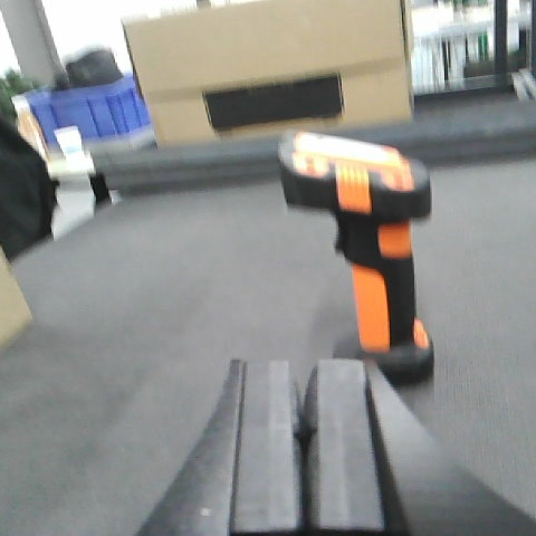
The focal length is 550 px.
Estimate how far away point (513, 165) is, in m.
0.857
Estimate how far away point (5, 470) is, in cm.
39.2
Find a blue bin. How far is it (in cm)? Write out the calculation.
Position in the image: (107, 112)
Edges: (84, 88), (93, 140)
Span in the image = √((93 − 84)² + (140 − 88)²) = 53 px
Physical span ≈ 16.9 cm
Depth = focal length × physical span / span in the image = 550 × 16.9 / 53 = 175.4 cm
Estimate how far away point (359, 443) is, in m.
0.087
